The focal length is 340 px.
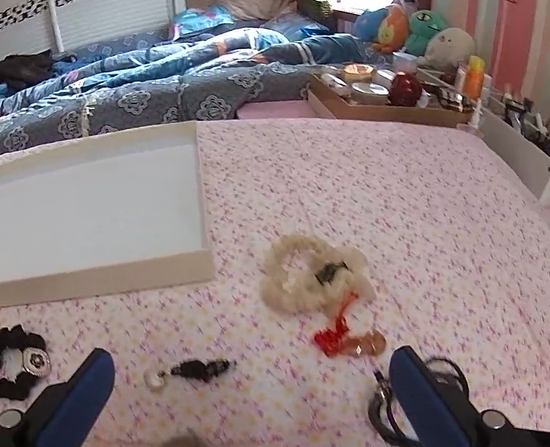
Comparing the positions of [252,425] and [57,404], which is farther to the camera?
[252,425]

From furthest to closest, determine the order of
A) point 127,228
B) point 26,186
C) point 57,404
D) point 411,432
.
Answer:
1. point 26,186
2. point 127,228
3. point 411,432
4. point 57,404

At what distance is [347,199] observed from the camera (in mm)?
345

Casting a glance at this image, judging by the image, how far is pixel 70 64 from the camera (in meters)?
1.832

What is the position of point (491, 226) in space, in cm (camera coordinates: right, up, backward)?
(24.5, 0.1, -32.0)

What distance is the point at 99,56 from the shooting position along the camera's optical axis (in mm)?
1957

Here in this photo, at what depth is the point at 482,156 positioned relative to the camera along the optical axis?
16.98 inches

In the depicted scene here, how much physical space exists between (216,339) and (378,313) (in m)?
0.121

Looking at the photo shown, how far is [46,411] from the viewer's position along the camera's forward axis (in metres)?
0.059

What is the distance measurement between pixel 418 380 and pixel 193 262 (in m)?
0.189

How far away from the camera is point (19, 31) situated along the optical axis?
1824mm

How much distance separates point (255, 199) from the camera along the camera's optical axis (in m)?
0.341

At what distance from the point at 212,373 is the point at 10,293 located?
0.189m

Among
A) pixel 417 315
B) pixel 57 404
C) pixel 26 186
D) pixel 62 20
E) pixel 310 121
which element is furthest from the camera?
pixel 62 20

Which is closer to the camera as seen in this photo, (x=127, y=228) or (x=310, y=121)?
(x=127, y=228)

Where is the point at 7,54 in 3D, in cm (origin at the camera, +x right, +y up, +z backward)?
(-221.9, 152.6, -189.4)

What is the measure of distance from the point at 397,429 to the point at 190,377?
134 millimetres

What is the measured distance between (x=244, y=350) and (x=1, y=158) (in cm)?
57.6

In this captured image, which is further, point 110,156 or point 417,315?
point 110,156

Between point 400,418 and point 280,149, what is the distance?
334 mm

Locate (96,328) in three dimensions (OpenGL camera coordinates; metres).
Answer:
(-0.134, -0.078, -0.218)

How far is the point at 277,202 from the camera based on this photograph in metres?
0.338

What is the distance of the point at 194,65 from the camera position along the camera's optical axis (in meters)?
1.262
